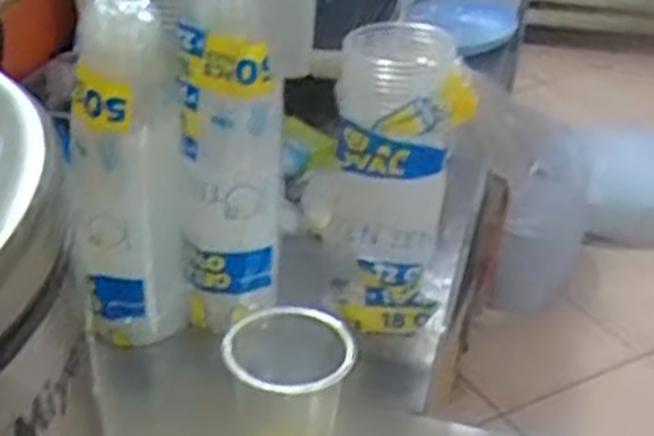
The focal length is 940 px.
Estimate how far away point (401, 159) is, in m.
0.80
